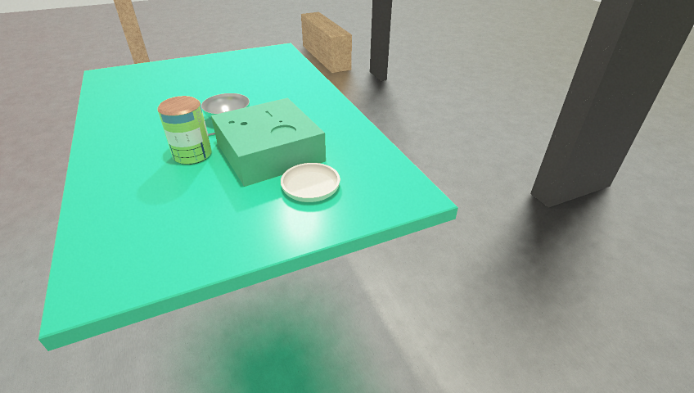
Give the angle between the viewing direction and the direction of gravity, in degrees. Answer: 51
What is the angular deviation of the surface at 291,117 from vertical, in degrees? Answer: 90
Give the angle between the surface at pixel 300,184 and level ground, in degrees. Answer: 0
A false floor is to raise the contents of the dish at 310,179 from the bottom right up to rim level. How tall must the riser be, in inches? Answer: 0.5
